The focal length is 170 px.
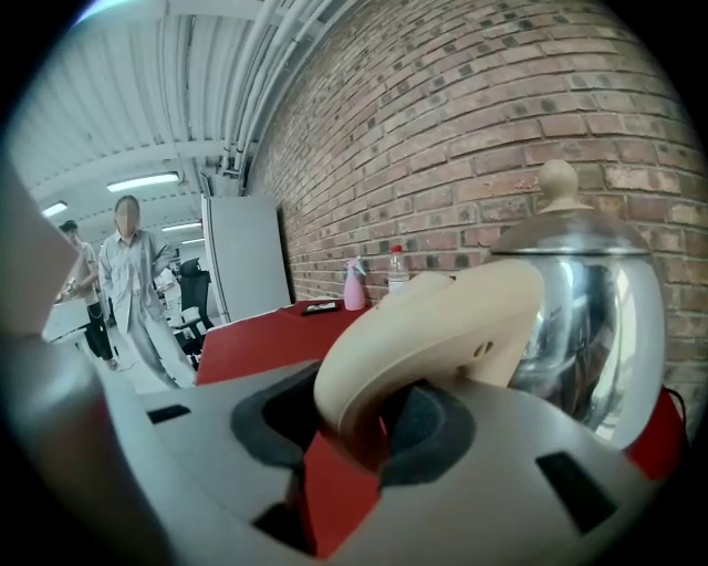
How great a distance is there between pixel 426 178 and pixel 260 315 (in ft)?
2.602

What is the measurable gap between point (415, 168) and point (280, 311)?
738 millimetres

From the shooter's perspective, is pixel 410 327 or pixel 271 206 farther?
pixel 271 206

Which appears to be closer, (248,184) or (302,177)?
(302,177)

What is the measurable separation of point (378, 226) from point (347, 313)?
0.327 meters

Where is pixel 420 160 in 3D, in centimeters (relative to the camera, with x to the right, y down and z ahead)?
(18.1, -34.0, 38.3)

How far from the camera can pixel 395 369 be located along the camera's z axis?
0.063 m

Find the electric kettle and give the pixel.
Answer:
(585,322)

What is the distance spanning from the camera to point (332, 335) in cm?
45.2

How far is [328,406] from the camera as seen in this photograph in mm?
70

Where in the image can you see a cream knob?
(556, 179)

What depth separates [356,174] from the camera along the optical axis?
56.7cm

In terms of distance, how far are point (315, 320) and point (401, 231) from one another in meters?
0.409

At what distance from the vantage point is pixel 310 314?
62.7 centimetres

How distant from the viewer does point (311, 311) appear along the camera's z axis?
63.3cm

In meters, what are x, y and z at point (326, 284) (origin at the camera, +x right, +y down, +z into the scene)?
(-0.155, 0.003, 0.903)

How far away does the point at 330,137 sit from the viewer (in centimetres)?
62.1

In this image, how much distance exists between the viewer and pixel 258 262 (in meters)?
1.104

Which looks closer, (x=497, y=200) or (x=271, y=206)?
(x=497, y=200)
